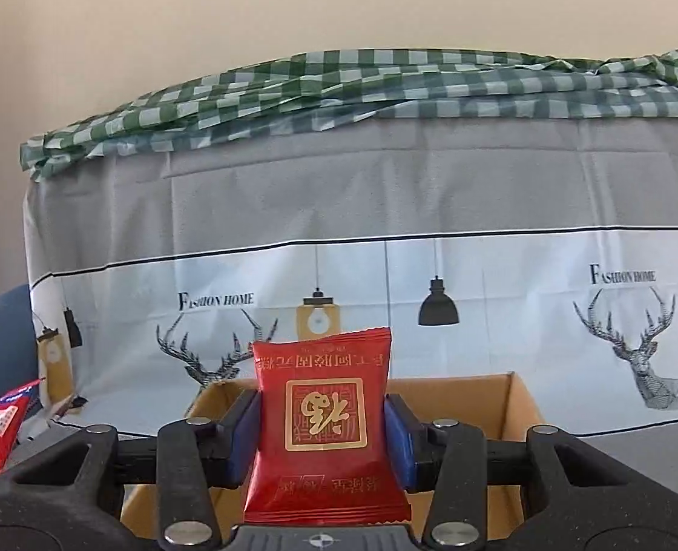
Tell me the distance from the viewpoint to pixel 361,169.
24.8 inches

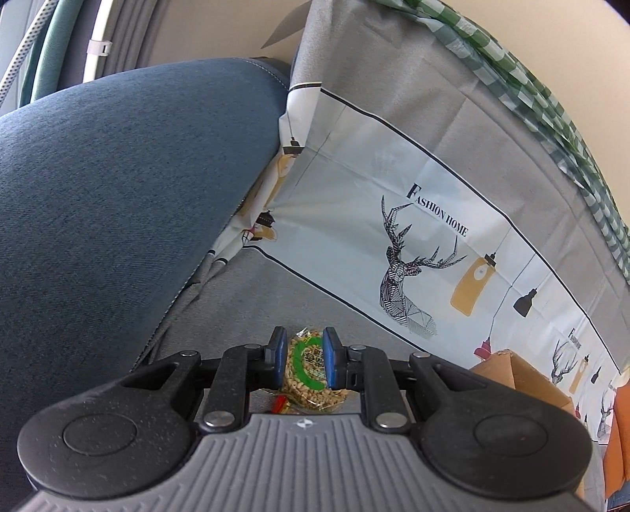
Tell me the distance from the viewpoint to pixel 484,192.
17.0 inches

